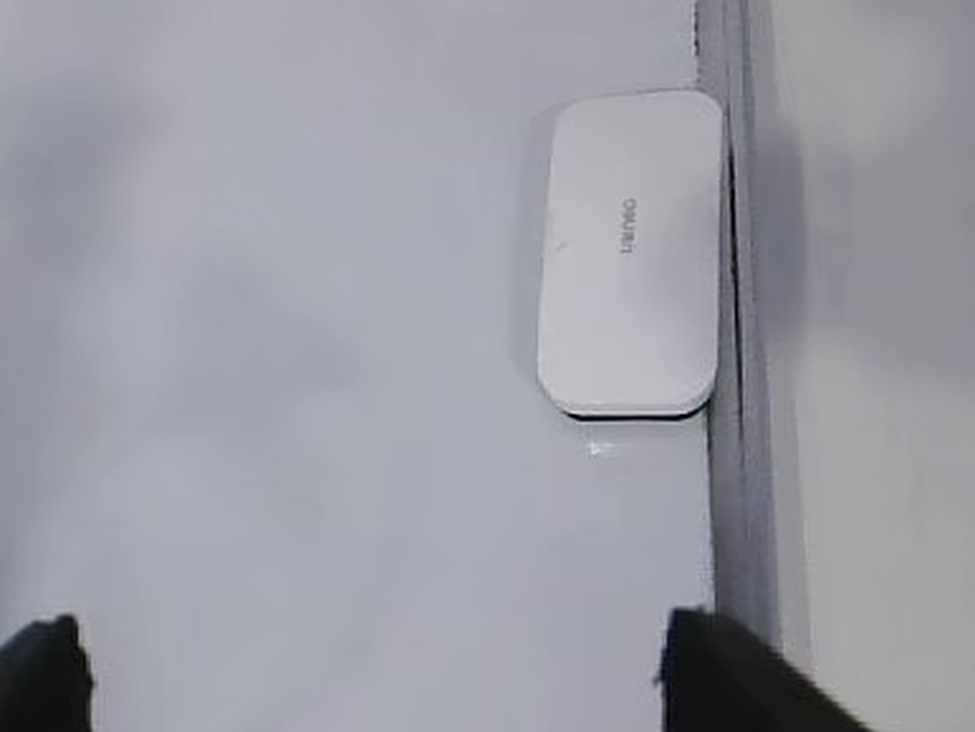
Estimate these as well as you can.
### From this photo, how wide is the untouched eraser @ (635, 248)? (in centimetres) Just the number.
6.3

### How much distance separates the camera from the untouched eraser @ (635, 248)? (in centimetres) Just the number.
44.1

